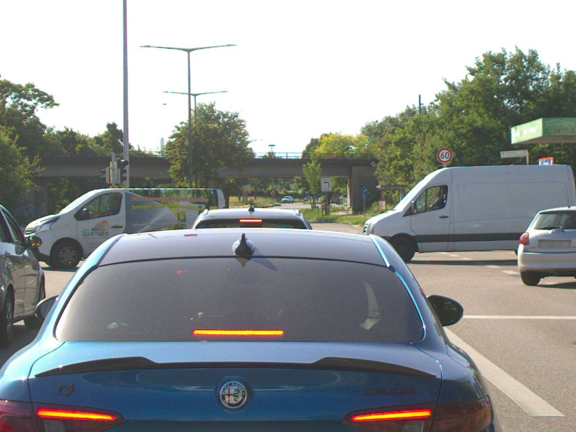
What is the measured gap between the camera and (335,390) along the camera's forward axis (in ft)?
15.0

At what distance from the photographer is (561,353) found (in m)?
16.3

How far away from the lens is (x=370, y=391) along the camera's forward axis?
457cm

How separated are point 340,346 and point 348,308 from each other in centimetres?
36

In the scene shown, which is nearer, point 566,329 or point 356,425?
point 356,425

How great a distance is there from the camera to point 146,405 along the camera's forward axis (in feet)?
15.0

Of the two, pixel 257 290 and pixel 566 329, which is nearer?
pixel 257 290

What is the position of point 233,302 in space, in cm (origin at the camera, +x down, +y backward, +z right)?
(27, -478, -17)

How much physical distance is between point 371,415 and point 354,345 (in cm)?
30

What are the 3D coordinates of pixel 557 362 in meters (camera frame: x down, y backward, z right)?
(1.44, -15.24, 2.67)

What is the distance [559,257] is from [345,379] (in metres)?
24.2

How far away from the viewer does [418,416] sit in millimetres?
4590

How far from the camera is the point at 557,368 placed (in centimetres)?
1472

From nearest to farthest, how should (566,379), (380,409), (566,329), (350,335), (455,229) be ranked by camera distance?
1. (380,409)
2. (350,335)
3. (566,379)
4. (566,329)
5. (455,229)

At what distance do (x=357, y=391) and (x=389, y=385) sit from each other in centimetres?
12

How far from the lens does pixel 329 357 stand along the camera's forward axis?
16.0 ft

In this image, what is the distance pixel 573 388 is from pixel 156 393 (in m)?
8.96

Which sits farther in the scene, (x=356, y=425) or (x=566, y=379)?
(x=566, y=379)

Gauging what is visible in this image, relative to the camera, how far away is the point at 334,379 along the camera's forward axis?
4.51 m

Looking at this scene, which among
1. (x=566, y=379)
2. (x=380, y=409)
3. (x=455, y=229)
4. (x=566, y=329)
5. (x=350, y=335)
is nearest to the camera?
(x=380, y=409)

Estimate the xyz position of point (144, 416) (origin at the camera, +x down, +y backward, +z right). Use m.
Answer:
(0.59, -4.57, -0.43)

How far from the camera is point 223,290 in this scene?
4987 millimetres

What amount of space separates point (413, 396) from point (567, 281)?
1017 inches
